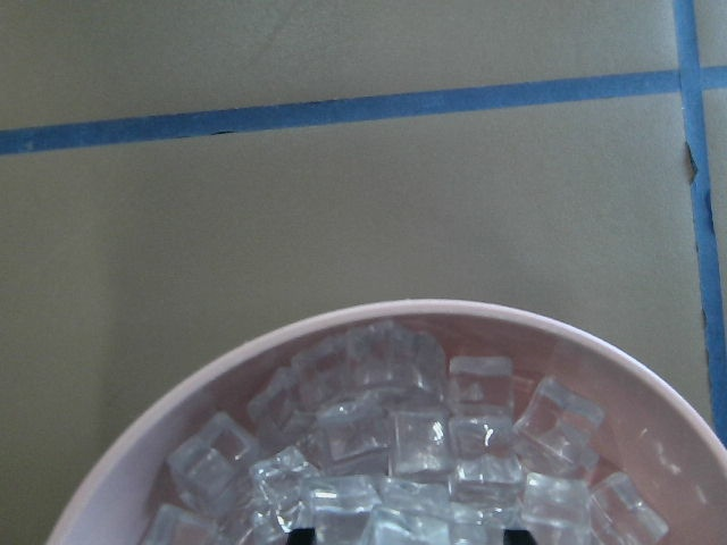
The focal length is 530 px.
Question: What gripper opening do I need for the ice cube @ (481, 380)? No need to be exact. Say it as you would aloud.
Answer: twenty-two millimetres

